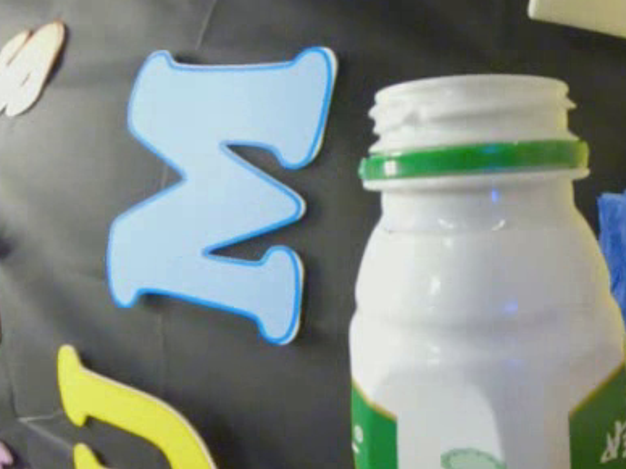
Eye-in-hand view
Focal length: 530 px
Q1. what is distance of the point at column 234, row 466 to the camera
A rough figure will do.
A1. approx. 65 cm

Q2. Need depth of the point at column 250, row 137 from the camera. A rough figure will do.
A2. approx. 63 cm

Q3. the point at column 610, row 389 vs the point at column 144, row 223, which is further away
A3. the point at column 144, row 223

Q4. Relative to the camera, is the point at column 623, row 263 nearer than the point at column 210, row 4? Write 1 for yes and 0 for no.
A4. 1

